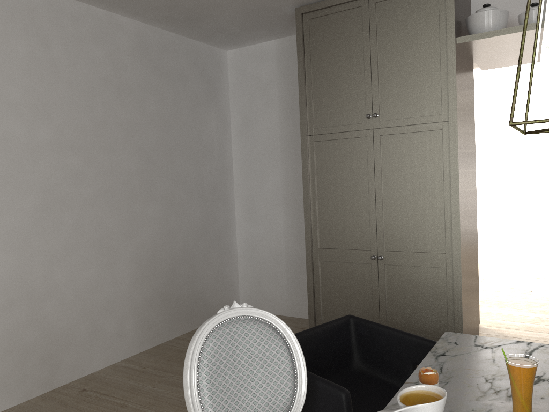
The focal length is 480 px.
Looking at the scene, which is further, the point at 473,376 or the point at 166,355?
the point at 166,355

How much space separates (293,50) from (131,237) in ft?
6.55

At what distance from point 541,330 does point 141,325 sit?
2.92 meters

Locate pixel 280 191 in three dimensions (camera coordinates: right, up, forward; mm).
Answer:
(53, 122, 4096)

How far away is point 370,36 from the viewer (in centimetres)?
305

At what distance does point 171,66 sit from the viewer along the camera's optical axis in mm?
3703

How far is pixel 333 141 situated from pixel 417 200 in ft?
2.29

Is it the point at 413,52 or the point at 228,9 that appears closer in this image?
the point at 413,52

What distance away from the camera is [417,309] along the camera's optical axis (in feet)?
9.89

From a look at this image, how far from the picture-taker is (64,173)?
291cm

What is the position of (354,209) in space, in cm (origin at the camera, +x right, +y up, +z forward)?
(54, -2, 320)

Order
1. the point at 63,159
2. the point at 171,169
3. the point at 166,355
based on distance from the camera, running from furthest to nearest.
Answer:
the point at 171,169 > the point at 166,355 > the point at 63,159

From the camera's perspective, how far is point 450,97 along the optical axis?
2796mm

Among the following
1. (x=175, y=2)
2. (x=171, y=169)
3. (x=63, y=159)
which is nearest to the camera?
(x=63, y=159)

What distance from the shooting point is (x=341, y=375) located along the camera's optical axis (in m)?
1.94

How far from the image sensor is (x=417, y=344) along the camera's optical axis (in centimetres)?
179

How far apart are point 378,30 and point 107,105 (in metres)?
1.85

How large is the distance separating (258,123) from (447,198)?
1.89m

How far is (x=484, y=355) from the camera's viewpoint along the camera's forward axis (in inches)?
60.9

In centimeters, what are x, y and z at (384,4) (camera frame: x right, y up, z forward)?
(69, 127, 300)

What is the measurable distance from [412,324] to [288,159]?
5.59 ft

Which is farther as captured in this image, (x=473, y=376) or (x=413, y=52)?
(x=413, y=52)

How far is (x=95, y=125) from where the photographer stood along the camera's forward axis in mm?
3104
